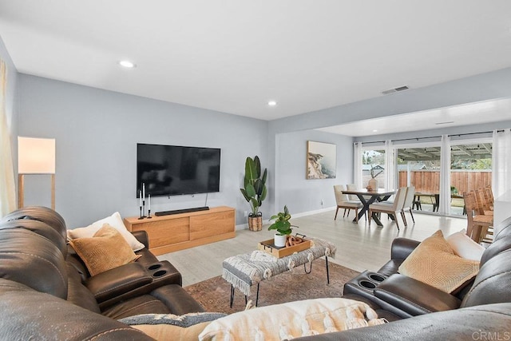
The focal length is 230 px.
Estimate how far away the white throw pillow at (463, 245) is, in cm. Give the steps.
Edge pixels: (450, 234), (480, 261)
Real size: about 28.2 cm
Size in pixels = sqrt((480 - 450)^2 + (261 - 234)^2) = 40 px
Distance from the camera = focal length * real size / size in pixels = 230 * 28.2 / 40 = 162.2 cm
